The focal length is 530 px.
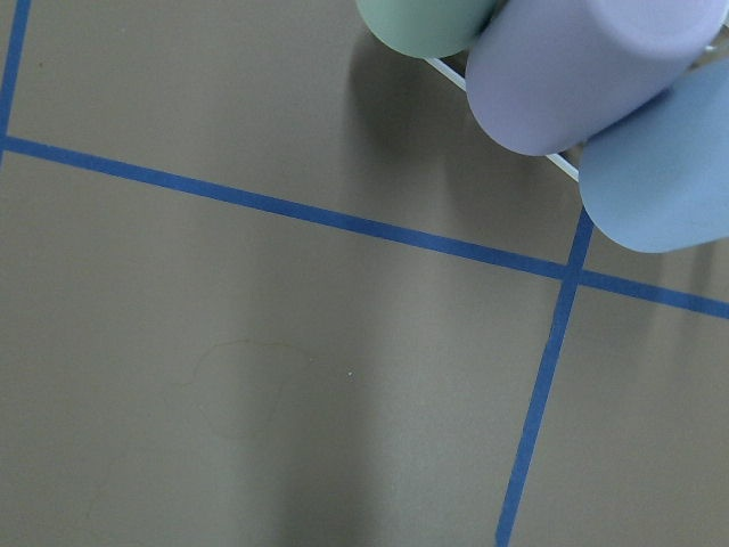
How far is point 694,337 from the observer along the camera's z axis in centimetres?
32.6

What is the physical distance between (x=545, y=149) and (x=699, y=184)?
68mm

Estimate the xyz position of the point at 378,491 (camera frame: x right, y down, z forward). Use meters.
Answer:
(0.009, 0.144, 0.343)

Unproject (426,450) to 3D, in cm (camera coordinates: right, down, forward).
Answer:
(4.0, 11.6, 34.0)

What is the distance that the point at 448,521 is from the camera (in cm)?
34.1

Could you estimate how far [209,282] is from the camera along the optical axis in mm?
347

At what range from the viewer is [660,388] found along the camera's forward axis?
32.8 cm

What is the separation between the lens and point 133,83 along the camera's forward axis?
34.6 cm

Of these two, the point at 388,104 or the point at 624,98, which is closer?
the point at 624,98

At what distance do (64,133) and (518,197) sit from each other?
302 mm

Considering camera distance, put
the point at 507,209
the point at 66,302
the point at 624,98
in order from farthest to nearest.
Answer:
the point at 66,302
the point at 507,209
the point at 624,98

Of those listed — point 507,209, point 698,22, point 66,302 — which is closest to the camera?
point 698,22

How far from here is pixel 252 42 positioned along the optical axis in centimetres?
34.0

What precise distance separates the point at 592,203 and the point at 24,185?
0.35 meters

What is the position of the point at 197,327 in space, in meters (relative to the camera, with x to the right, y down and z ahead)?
(-0.111, 0.037, 0.349)

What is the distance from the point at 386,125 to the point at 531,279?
13.4 cm

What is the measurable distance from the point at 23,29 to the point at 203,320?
0.23 meters

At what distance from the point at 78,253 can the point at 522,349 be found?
0.983 feet

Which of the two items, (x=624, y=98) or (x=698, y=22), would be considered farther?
(x=624, y=98)

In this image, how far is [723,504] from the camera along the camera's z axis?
0.33m

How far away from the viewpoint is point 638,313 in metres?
0.33

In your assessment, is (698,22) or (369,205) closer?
(698,22)

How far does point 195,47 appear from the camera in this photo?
1.124 ft
